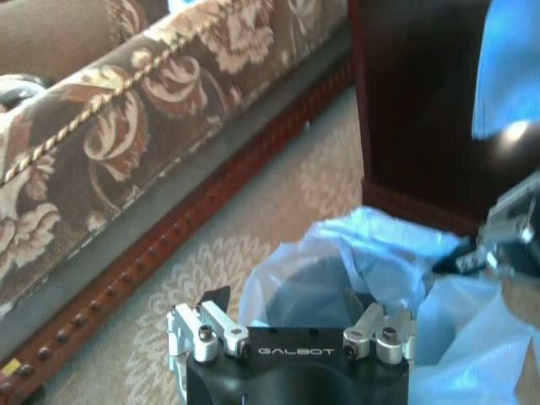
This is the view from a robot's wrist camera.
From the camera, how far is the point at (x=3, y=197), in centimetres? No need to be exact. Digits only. 48
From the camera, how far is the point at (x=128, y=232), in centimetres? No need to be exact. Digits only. 70
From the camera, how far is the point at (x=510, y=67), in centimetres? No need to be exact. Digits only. 34
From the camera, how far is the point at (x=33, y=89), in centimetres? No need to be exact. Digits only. 91
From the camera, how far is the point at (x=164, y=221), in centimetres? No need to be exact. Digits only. 75
